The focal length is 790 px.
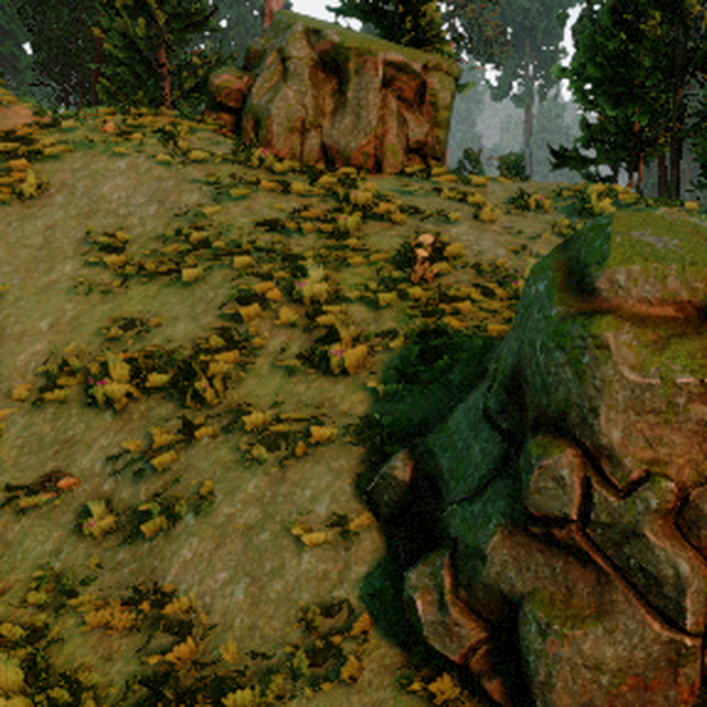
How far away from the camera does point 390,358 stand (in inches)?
371

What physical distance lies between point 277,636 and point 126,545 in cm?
203

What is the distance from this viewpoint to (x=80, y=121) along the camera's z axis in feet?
48.5

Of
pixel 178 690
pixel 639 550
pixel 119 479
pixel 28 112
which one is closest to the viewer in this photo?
pixel 639 550

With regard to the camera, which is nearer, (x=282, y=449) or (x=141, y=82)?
(x=282, y=449)

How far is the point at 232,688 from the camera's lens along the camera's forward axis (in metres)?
6.68

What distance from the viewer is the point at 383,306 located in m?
10.2

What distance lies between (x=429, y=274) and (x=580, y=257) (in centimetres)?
439

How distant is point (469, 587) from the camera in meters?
6.06

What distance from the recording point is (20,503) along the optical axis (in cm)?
887

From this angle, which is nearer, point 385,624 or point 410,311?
point 385,624

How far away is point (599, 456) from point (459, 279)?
595 centimetres

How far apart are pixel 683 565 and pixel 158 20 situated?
44515 mm

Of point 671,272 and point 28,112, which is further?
point 28,112

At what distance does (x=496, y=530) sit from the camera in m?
5.95

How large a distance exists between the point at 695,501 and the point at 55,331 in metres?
8.33

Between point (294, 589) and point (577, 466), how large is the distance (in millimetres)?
3193

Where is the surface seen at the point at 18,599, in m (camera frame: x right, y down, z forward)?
(-3.11, 2.41, 8.12)

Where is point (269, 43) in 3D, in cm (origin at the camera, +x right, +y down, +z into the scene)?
(-135, -565, 1588)

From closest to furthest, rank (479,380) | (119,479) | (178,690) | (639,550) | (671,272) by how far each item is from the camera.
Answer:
(639,550)
(671,272)
(178,690)
(479,380)
(119,479)

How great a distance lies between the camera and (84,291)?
1134cm

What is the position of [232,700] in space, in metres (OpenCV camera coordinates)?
(-0.95, 2.88, 6.54)

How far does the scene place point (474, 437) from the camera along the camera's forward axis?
686cm
